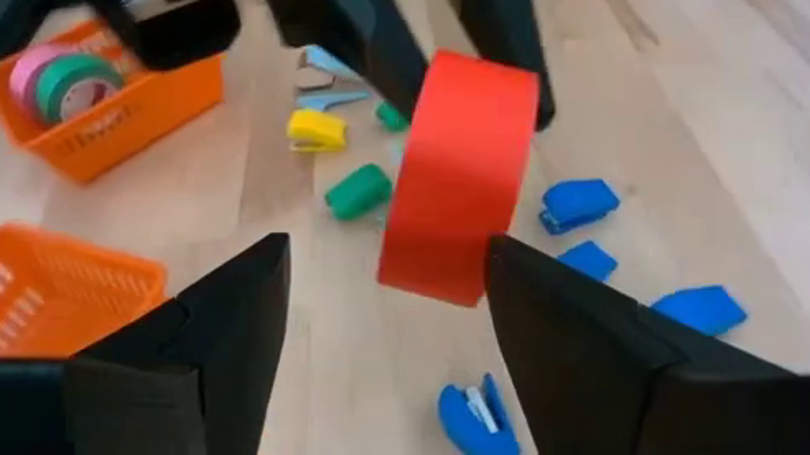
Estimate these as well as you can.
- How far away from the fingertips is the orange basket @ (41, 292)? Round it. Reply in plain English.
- Distance is 27 centimeters.
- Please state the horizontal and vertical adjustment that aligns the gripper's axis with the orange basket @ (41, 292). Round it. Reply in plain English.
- You'd move 18 centimeters left and 12 centimeters down.
